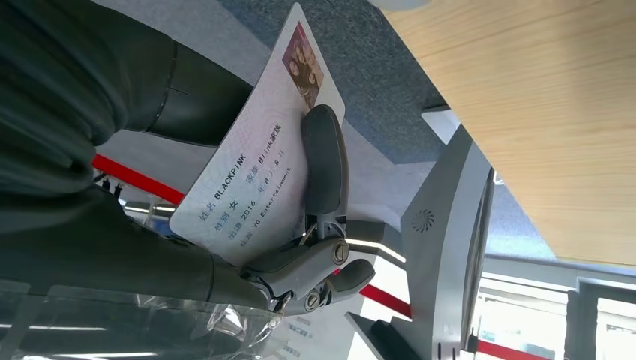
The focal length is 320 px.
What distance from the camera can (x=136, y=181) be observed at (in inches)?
24.16

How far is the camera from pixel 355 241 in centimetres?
341.2

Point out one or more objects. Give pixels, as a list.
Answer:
- white ID card (254,173)

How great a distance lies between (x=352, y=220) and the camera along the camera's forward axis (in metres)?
3.63
